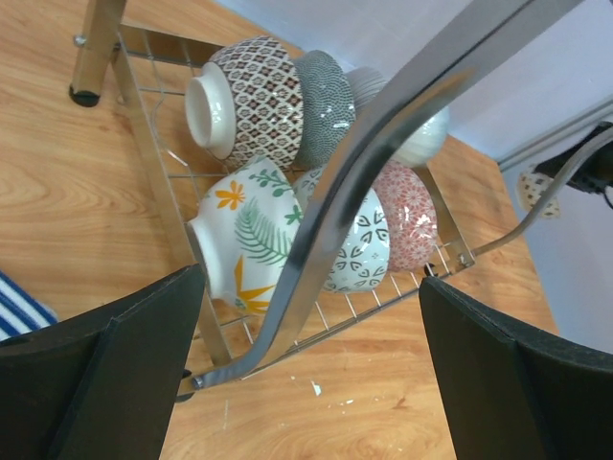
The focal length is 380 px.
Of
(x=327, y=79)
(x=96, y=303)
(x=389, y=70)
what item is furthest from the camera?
(x=389, y=70)

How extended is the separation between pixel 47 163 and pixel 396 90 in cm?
29.4

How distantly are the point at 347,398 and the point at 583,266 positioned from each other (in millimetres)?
676

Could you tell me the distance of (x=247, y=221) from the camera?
0.219 meters

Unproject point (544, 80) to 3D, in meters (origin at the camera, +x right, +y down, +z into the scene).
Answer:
(0.453, -0.297, 0.720)

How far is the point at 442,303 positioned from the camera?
124mm

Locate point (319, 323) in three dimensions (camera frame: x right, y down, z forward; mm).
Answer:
(7, 92, 385)

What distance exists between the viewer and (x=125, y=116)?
0.344 m

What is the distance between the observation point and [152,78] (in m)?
0.380

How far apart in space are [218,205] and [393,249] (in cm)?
16.9

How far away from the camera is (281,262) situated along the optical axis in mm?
219

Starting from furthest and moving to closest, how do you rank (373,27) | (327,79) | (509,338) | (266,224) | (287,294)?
1. (373,27)
2. (327,79)
3. (266,224)
4. (287,294)
5. (509,338)

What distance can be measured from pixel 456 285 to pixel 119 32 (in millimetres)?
528

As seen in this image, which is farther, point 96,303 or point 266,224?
point 96,303

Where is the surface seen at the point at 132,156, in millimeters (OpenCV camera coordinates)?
(-161, -69, 332)

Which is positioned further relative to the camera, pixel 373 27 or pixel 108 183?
pixel 373 27

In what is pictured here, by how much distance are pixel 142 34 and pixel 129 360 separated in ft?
0.981

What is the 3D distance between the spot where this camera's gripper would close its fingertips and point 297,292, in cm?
0.7

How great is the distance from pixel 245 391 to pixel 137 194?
0.629 ft

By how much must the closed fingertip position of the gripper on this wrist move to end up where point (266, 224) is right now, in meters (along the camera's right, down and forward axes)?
(-0.026, -0.024, 0.068)

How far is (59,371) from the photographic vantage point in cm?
6.7

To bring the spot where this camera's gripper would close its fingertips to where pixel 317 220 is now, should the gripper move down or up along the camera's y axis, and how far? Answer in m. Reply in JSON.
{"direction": "up", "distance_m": 0.023}

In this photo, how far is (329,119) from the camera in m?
0.323

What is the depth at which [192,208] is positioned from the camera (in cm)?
35.0

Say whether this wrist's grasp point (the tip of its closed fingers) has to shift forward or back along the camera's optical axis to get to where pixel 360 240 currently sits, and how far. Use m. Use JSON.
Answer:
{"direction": "forward", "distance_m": 0.124}

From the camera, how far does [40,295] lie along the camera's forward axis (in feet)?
0.822
